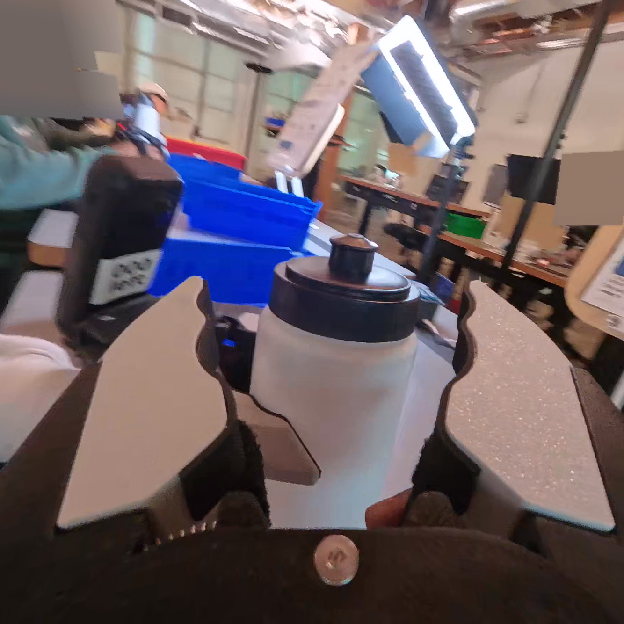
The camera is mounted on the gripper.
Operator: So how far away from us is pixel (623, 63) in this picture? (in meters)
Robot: 3.750m, roughly.
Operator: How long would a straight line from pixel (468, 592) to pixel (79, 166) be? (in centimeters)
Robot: 91.7cm
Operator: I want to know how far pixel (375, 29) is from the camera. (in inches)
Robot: 182.8in or so.
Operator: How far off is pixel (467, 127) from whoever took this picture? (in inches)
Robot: 31.9in, roughly.
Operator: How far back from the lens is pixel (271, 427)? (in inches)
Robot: Approximately 5.8in.
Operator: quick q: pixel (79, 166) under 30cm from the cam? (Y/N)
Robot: N.
